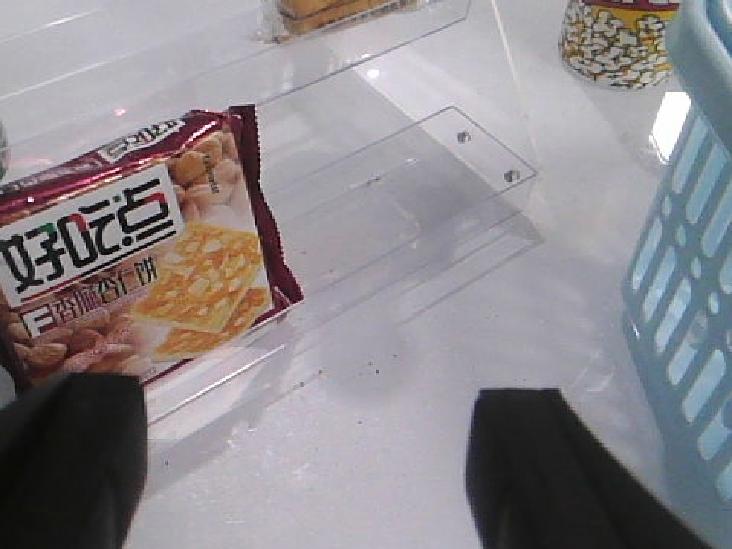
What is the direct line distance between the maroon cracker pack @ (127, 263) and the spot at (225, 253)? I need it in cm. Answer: The distance of the maroon cracker pack @ (127, 263) from the spot at (225, 253) is about 5.0 cm.
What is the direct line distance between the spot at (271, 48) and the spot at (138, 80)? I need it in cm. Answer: The distance of the spot at (271, 48) from the spot at (138, 80) is about 20.1 cm.
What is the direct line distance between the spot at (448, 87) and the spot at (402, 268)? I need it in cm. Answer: The distance of the spot at (448, 87) from the spot at (402, 268) is about 18.1 cm.
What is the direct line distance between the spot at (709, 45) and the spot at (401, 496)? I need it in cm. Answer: The distance of the spot at (709, 45) from the spot at (401, 496) is about 23.3 cm.
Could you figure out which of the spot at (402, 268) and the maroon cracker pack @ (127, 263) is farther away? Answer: When the spot at (402, 268) and the maroon cracker pack @ (127, 263) are compared by camera distance, the farther is the spot at (402, 268).
